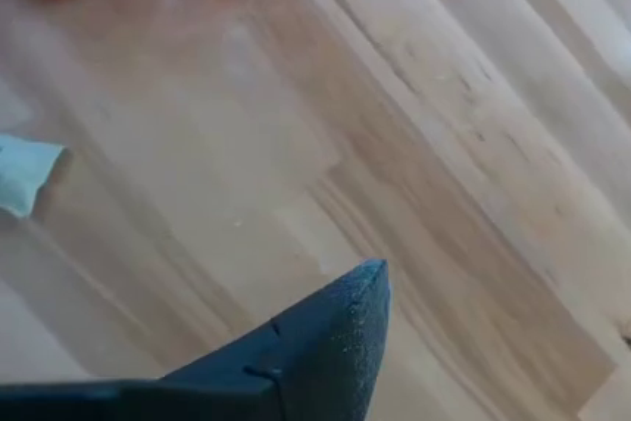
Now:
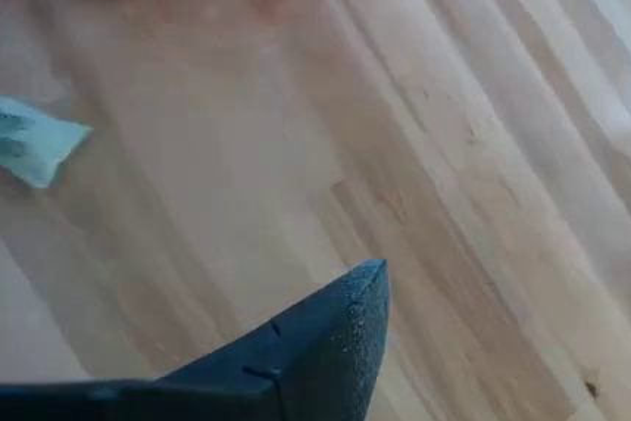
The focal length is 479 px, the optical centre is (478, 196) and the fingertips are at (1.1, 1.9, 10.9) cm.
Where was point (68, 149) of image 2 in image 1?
[45, 172]
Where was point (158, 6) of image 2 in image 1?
[109, 2]
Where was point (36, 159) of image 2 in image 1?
[13, 187]
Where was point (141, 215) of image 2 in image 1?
[133, 228]
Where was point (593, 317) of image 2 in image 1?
[622, 265]
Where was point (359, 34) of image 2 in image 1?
out of view
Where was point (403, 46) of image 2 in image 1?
[381, 4]
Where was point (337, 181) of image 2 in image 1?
[333, 165]
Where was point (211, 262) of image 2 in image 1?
[211, 264]
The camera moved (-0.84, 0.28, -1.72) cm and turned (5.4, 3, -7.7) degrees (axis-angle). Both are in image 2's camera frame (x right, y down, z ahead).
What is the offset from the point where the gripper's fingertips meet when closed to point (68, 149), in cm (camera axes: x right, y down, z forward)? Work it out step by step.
Same point in image 1: (45, 172)
Lens distortion: small
With the camera's turn undone = (45, 172) rotated by (-5.4, -3, 7.7) degrees = (5, 155)
Shift in x = 5 - 68 = -63 px
Pixels from centre = 5 - 478 = -473 px
Depth = (focal length * move right - pixels from centre * move ahead) / shift = (479 * (-0.84) - (-473) * (-1.72)) / (-63) = (-402.36 - 813.56) / (-63) = -1215.92 / (-63) = 19.3 cm
Right of the camera ≈ -16.8 cm
Down from the camera ≈ -1.9 cm
Offset = (right, down, depth) - fingertips = (-16.8, -1.9, 19.3) - (1.1, 1.9, 10.9) = (-17.9, -3.8, 8.4) cm
Is that point where the fingertips would close? no
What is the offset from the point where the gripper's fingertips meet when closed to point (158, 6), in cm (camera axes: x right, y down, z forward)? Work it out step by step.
Same point in image 1: (109, 2)
Lens distortion: small
With the camera's turn undone = (109, 2) rotated by (-5.4, -3, 7.7) degrees = (110, -3)
Shift in x = 110 - 158 = -48 px
Pixels from centre = 110 - 478 = -368 px
Depth = (focal length * move right - pixels from centre * move ahead) / shift = (479 * (-0.84) - (-368) * (-1.72)) / (-48) = (-402.36 - 632.96) / (-48) = -1035.32 / (-48) = 21.6 cm
Right of the camera ≈ -14.7 cm
Down from the camera ≈ -8.7 cm
Offset = (right, down, depth) - fingertips = (-14.7, -8.7, 21.6) - (1.1, 1.9, 10.9) = (-15.8, -10.6, 10.7) cm
Is that point where the fingertips would close? no
